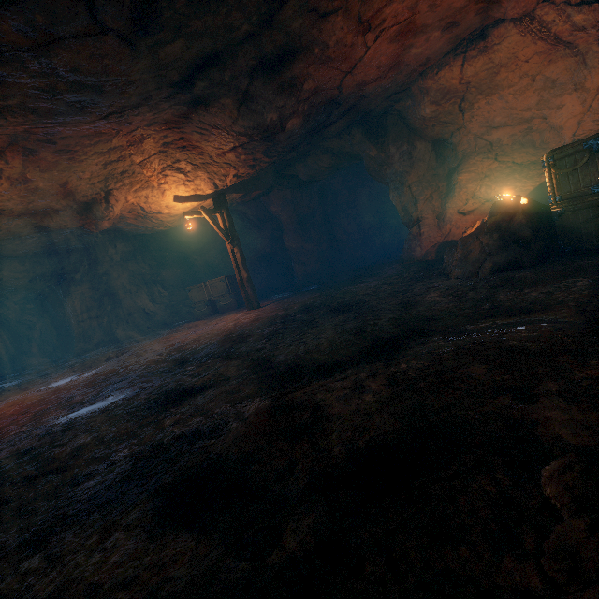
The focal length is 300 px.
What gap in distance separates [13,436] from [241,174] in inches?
356

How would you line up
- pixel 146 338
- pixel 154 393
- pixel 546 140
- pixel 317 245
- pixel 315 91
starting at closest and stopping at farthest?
pixel 154 393, pixel 315 91, pixel 546 140, pixel 146 338, pixel 317 245

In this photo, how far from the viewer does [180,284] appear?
18.6m

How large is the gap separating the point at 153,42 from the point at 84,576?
578cm

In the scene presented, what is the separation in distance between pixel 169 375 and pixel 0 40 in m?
4.84

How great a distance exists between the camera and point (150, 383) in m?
5.28

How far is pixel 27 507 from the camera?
238cm

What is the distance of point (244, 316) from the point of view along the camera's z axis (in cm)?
1048

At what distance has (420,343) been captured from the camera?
333 cm

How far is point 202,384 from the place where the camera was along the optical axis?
4.37m

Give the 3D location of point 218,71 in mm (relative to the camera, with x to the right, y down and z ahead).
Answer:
(-1479, -4164, 5473)

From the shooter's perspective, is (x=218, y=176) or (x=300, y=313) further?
(x=218, y=176)

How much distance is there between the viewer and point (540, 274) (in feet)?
14.3

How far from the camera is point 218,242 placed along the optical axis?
59.8ft

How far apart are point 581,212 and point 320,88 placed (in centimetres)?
567

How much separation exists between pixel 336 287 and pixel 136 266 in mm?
12162

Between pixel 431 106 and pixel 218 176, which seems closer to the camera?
pixel 431 106

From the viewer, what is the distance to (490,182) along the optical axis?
877 centimetres

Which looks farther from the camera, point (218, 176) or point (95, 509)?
point (218, 176)

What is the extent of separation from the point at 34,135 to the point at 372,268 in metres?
11.1

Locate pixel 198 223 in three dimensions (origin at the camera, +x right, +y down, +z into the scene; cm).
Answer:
(-568, -431, 1691)

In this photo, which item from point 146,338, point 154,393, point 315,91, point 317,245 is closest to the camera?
point 154,393

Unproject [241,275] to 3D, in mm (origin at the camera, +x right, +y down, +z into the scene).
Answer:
(-2315, -944, 11852)
